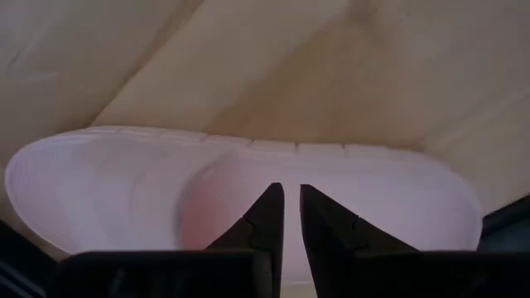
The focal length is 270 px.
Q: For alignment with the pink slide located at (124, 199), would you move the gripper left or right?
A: left
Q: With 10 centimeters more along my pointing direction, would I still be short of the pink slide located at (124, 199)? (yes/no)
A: no
